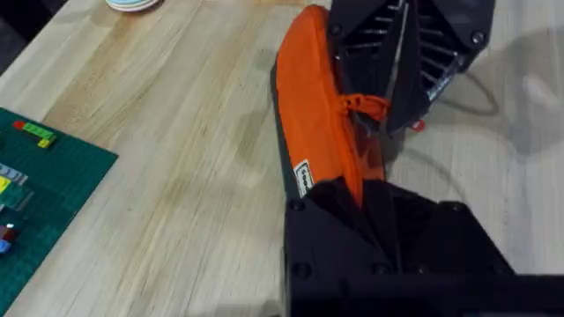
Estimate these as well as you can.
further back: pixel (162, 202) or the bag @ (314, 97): pixel (162, 202)
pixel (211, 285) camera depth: 258 millimeters
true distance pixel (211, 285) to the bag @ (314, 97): 168 millimeters
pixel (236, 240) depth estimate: 274 millimeters
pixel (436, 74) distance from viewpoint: 178 millimeters
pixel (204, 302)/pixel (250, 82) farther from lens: pixel (250, 82)
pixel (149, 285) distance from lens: 260 millimeters
